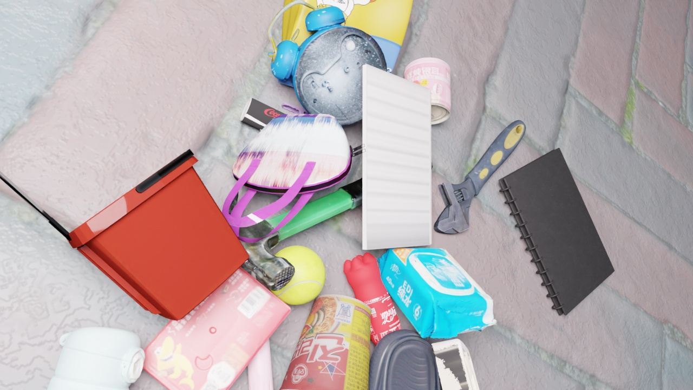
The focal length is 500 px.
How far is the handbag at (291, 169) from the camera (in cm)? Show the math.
Opposite edges: (224, 215), (339, 123)
Physical span: about 15.7 cm
Span in the image = sqrt((339 - 224)^2 + (215 - 123)^2) = 147 px
Distance from the camera = focal length * physical span / span in the image = 500 * 15.7 / 147 = 53.4 cm
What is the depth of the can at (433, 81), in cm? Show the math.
Opposite edges: (414, 60), (448, 118)
Physical span: about 9.8 cm
Span in the image = sqrt((448 - 414)^2 + (118 - 60)^2) = 67 px
Distance from the camera = focal length * physical span / span in the image = 500 * 9.8 / 67 = 73.1 cm
